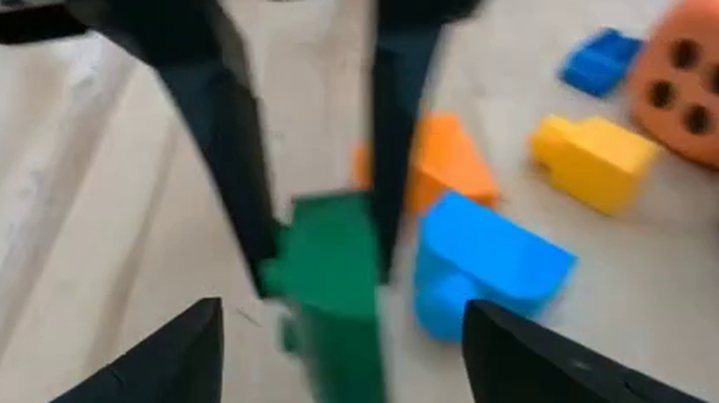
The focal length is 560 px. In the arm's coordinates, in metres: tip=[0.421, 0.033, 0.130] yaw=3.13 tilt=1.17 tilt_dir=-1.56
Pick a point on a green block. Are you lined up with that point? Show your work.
Green block: at (323, 272)
Where the gripper would land, going straight down: (347, 322)
Offset right in the image ≈ -0.004 m
Offset up in the image ≈ 0.009 m
Image right, in the arm's axes = (cos(yaw), sin(yaw)) = (cos(3.13), sin(3.13)) = (-1.000, 0.012)
Image up, in the arm's axes = (-sin(yaw), cos(yaw)) = (-0.012, -1.000)
Move = offset right × image right + offset up × image up = -0.004 × (-1.000, 0.012) + 0.009 × (-0.012, -1.000) = (0.004, -0.009) m
Target = tip + move = (0.421, 0.033) + (0.004, -0.009) = (0.425, 0.024) m
Distance to move = √(0.004² + (-0.009)²) = 0.010 m
Lined up (within 0.02 m)? 0.010 < 0.02, so yes
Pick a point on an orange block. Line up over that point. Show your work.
Orange block: at (450, 166)
Where the gripper would land, going straight down: (347, 322)
Offset right in the image ≈ 0.063 m
Offset up in the image ≈ 0.152 m
Image right, in the arm's axes = (cos(yaw), sin(yaw)) = (cos(3.13), sin(3.13)) = (-1.000, 0.012)
Image up, in the arm's axes = (-sin(yaw), cos(yaw)) = (-0.012, -1.000)
Move = offset right × image right + offset up × image up = 0.063 × (-1.000, 0.012) + 0.152 × (-0.012, -1.000) = (-0.065, -0.151) m
Target = tip + move = (0.421, 0.033) + (-0.065, -0.151) = (0.356, -0.118) m
Distance to move = √((-0.065)² + (-0.151)²) = 0.164 m
Lined up before moving (within 0.02 m)? 0.164 ≥ 0.02, so no
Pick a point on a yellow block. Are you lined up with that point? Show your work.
Yellow block: at (595, 155)
Where the gripper would land, going straight down: (347, 322)
Offset right in the image ≈ 0.135 m
Offset up in the image ≈ 0.158 m
Image right, in the arm's axes = (cos(yaw), sin(yaw)) = (cos(3.13), sin(3.13)) = (-1.000, 0.012)
Image up, in the arm's axes = (-sin(yaw), cos(yaw)) = (-0.012, -1.000)
Move = offset right × image right + offset up × image up = 0.135 × (-1.000, 0.012) + 0.158 × (-0.012, -1.000) = (-0.137, -0.156) m
Target = tip + move = (0.421, 0.033) + (-0.137, -0.156) = (0.284, -0.123) m
Distance to move = √((-0.137)² + (-0.156)²) = 0.208 m
Lined up (within 0.02 m)? 0.208 ≥ 0.02, so no
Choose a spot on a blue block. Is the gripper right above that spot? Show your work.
Blue block: at (485, 259)
Where the gripper would land, going straight down: (347, 322)
Offset right in the image ≈ 0.066 m
Offset up in the image ≈ 0.092 m
Image right, in the arm's axes = (cos(yaw), sin(yaw)) = (cos(3.13), sin(3.13)) = (-1.000, 0.012)
Image up, in the arm's axes = (-sin(yaw), cos(yaw)) = (-0.012, -1.000)
Move = offset right × image right + offset up × image up = 0.066 × (-1.000, 0.012) + 0.092 × (-0.012, -1.000) = (-0.067, -0.091) m
Target = tip + move = (0.421, 0.033) + (-0.067, -0.091) = (0.354, -0.058) m
Distance to move = √((-0.067)² + (-0.091)²) = 0.113 m
Lined up (within 0.02 m)? 0.113 ≥ 0.02, so no
